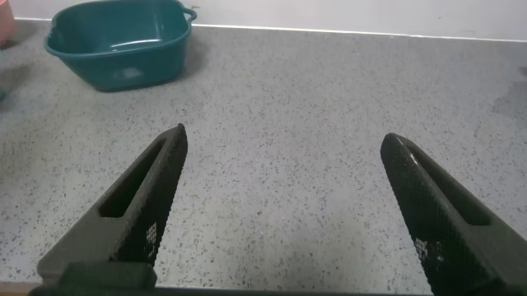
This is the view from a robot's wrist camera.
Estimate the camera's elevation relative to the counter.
roughly 10.1 inches
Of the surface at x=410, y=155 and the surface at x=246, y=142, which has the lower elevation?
the surface at x=246, y=142
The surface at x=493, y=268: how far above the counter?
roughly 7.6 inches
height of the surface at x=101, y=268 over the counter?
roughly 7.5 inches
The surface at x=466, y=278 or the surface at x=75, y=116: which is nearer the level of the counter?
the surface at x=75, y=116
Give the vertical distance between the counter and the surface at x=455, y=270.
roughly 7.1 inches
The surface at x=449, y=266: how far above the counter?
roughly 7.1 inches
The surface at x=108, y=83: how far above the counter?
roughly 0.9 inches
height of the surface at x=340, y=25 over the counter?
roughly 0.6 inches
